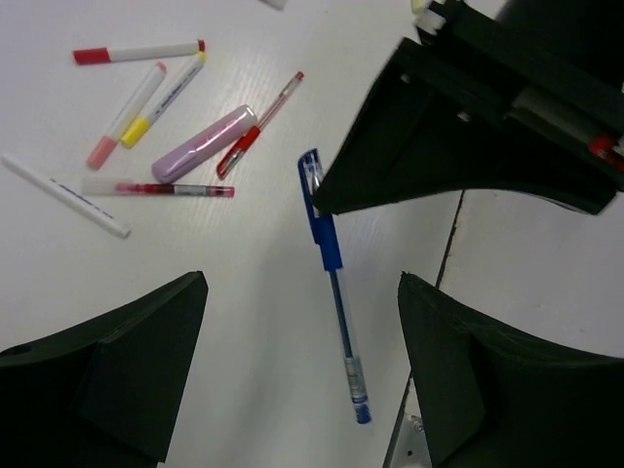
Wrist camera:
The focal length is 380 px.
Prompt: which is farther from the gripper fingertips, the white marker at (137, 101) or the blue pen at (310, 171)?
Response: white marker

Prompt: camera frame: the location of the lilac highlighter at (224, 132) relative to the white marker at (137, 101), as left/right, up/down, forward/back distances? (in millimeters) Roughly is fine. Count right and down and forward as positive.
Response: 81, 25, 19

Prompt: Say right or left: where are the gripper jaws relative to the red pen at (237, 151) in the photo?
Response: right

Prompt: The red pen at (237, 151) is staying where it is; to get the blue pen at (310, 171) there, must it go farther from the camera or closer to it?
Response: farther

